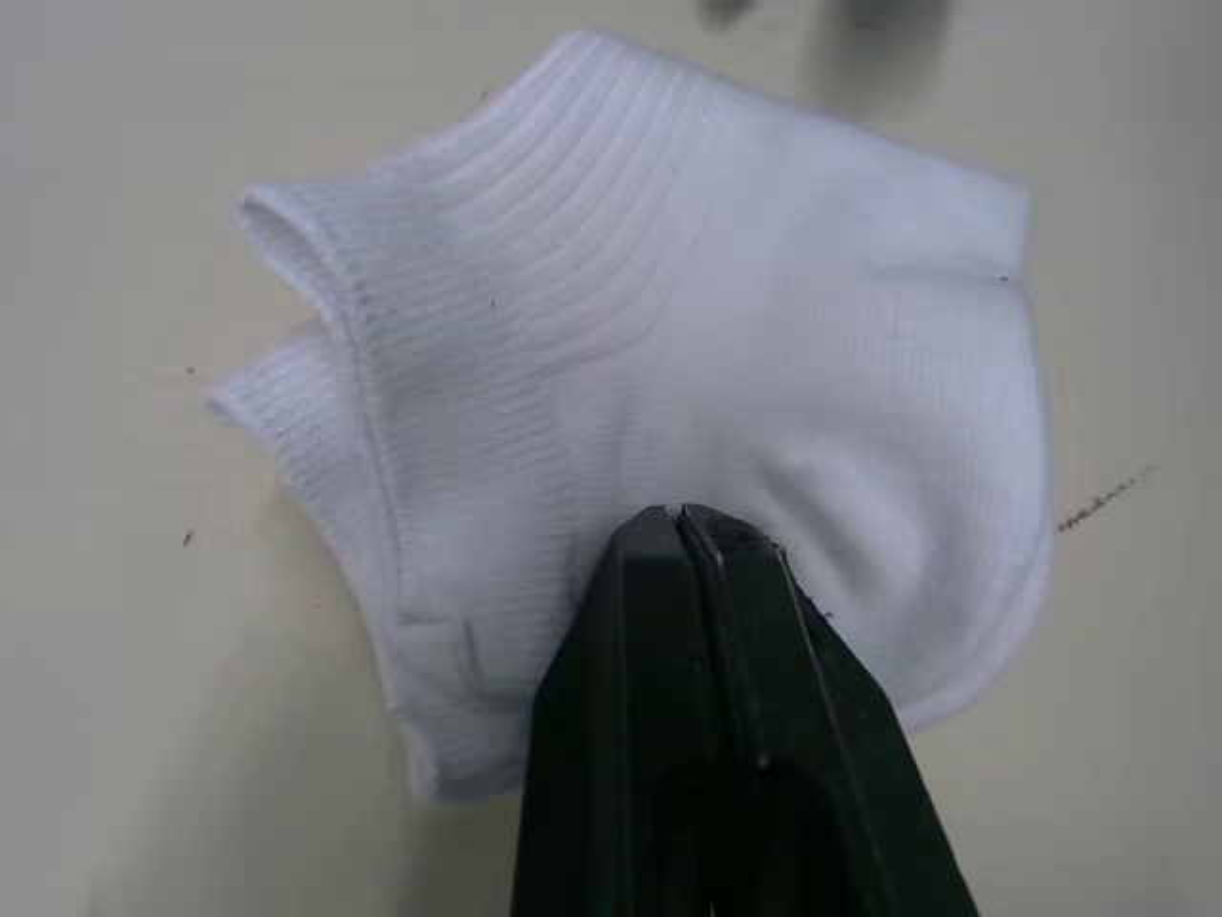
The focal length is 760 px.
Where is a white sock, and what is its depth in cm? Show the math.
Pixel: (652, 285)
Endpoints: (274, 452), (1031, 336)
Span in pixels = sqrt((1031 - 274)**2 + (452 - 336)**2) = 766 px
Real span ~ 9.6 cm
Distance from the camera = focal length * real span / span in pixels = 760 * 9.6 / 766 = 9.5 cm
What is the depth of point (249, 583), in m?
0.106
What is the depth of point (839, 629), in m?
0.088
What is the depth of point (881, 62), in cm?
15.8
